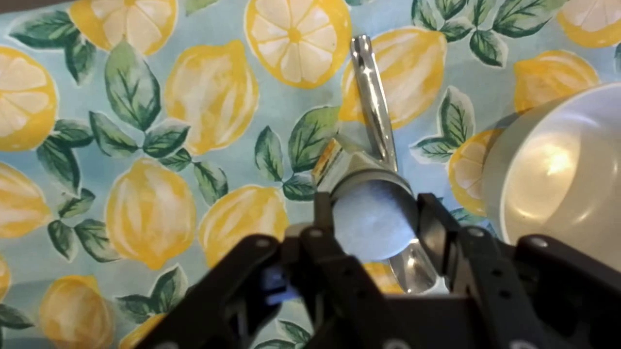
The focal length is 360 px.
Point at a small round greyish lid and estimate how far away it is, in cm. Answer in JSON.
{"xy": [374, 211], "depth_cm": 16.9}
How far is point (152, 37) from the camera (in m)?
0.25
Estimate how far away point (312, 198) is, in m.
0.28
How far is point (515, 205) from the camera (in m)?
0.29
